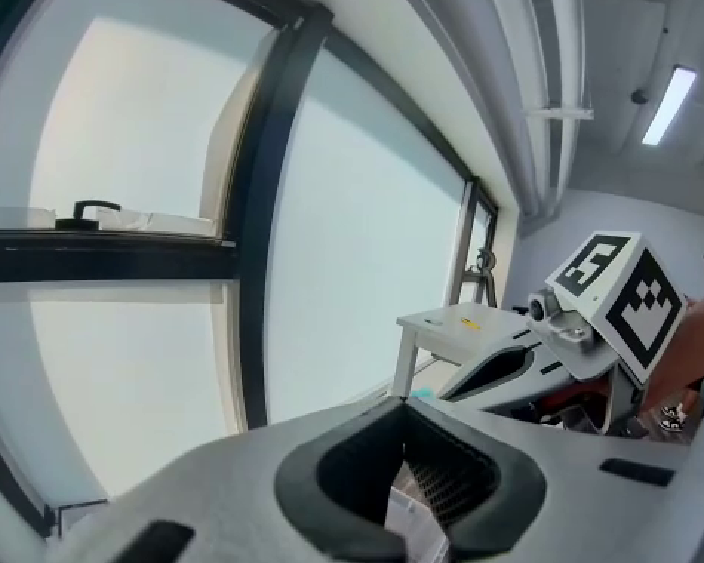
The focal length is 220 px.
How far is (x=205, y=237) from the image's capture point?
1.830ft

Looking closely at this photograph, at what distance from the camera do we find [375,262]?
1124mm

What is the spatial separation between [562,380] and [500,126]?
1.809 m

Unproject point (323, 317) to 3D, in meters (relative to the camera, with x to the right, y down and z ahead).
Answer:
(-0.123, 0.155, 0.969)

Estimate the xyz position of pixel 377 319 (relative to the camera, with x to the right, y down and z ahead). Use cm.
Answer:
(13.6, 21.0, 122.0)

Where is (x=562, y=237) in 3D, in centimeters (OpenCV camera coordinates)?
(299.3, -68.5, 232.4)

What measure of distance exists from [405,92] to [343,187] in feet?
2.027

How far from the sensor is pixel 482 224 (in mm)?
2148

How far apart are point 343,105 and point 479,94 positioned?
77.0 centimetres

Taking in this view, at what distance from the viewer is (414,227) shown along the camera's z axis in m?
1.294

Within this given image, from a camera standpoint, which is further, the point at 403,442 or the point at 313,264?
the point at 313,264

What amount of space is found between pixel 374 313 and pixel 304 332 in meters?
0.422

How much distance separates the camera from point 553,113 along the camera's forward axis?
766mm

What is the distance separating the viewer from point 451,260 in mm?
1768

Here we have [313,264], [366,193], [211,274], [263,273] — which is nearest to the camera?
[211,274]

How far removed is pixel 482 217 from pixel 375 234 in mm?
1694

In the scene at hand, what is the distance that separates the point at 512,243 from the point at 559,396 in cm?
272.0

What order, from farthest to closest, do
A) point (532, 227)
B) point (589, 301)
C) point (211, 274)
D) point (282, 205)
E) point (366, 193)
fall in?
point (532, 227)
point (366, 193)
point (282, 205)
point (211, 274)
point (589, 301)

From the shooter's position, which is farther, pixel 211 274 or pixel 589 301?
pixel 211 274

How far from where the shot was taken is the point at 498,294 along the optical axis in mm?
2235

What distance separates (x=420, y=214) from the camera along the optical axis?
130.4 cm

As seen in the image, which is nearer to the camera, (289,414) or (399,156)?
(289,414)

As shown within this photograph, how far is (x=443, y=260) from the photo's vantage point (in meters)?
1.670
